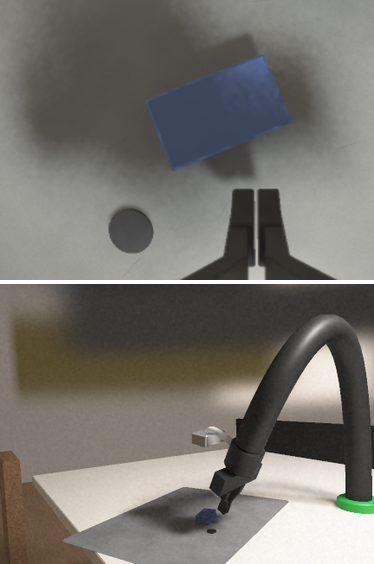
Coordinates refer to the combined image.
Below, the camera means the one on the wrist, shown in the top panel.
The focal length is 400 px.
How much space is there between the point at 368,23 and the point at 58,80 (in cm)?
13.6

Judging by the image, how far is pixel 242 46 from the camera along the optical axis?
16.0cm

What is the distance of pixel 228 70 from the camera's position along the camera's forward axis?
0.468 feet

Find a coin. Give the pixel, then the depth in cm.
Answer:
(131,231), 16.1 cm

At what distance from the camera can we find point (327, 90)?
15.7 centimetres

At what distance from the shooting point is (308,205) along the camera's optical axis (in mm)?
157

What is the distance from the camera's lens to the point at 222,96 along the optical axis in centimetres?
14.3

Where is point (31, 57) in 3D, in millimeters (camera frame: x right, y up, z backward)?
(-70, 35, -167)

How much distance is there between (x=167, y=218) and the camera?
162 mm

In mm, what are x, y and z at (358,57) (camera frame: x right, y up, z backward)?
(72, 35, -156)

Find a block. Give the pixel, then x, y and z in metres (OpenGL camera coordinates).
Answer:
[218,111], at (0.011, 0.010, -0.143)

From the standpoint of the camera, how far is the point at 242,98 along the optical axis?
14.2 cm

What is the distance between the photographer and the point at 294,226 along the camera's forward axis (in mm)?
158
